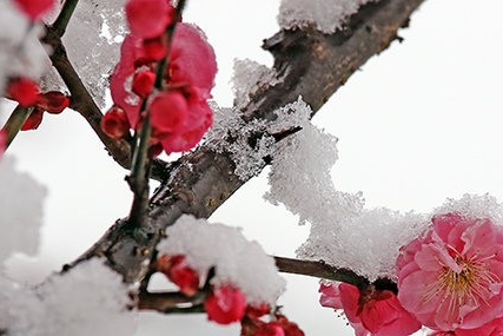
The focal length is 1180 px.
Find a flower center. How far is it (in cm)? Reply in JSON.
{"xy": [462, 284], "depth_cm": 26.6}
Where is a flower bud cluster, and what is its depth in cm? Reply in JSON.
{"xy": [237, 309], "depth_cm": 20.8}
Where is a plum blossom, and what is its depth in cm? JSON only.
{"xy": [177, 86], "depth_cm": 21.9}
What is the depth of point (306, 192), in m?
0.27
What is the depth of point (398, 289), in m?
0.26
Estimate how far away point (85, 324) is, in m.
0.20
